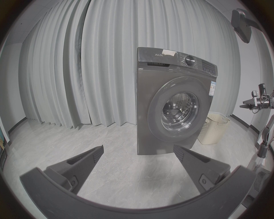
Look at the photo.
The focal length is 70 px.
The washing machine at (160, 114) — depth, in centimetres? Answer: ~44.1cm
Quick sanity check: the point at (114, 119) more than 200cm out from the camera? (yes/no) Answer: no
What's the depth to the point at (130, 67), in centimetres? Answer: ~76.8cm
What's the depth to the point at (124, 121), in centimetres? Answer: ~109.4cm
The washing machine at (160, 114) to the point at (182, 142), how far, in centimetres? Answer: ~41.8cm
